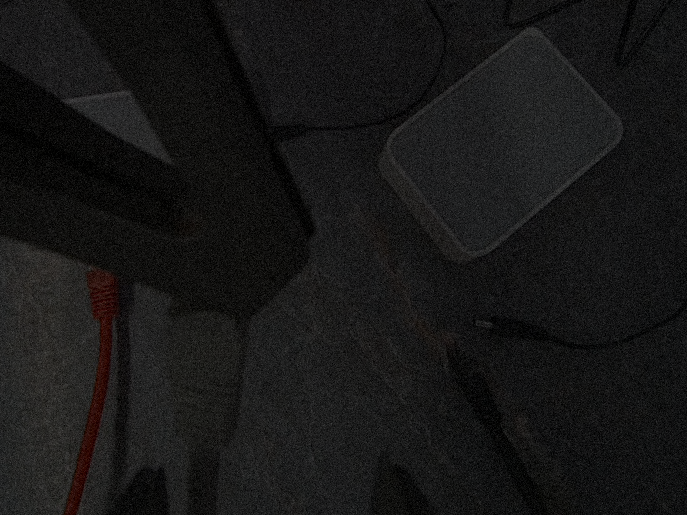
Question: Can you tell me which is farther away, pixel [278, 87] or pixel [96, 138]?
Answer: Pixel [278, 87].

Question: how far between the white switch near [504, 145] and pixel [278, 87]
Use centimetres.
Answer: 12 cm.

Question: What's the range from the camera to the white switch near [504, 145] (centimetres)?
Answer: 27 cm.

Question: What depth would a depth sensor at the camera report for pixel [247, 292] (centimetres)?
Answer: 8 cm.

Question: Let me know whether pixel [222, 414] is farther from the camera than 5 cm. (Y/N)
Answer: Y.

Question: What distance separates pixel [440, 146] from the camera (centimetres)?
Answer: 27 cm.

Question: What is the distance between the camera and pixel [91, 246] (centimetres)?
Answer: 7 cm.

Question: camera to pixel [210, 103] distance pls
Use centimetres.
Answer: 6 cm.

